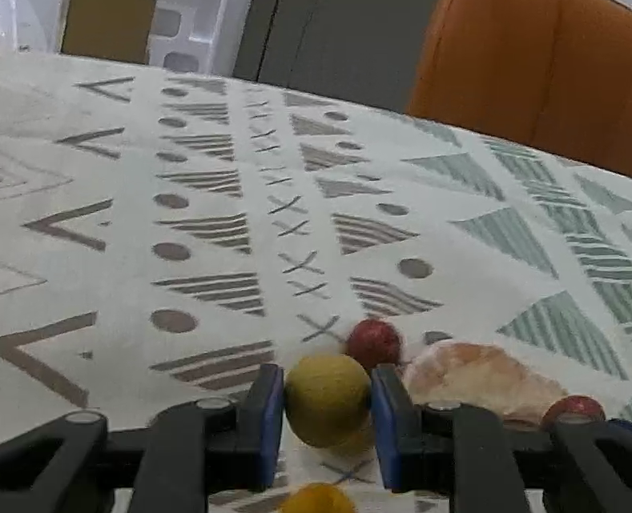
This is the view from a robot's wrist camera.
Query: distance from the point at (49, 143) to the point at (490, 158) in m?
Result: Around 0.338m.
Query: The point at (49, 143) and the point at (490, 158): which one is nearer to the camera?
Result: Looks like the point at (49, 143).
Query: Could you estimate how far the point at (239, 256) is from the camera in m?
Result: I'd say 0.285m.
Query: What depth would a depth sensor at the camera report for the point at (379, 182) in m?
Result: Estimated at 0.377m.
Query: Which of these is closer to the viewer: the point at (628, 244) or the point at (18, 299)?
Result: The point at (18, 299) is closer.
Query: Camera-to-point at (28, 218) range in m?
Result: Estimated at 0.263m.
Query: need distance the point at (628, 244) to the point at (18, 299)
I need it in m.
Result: ~0.415m
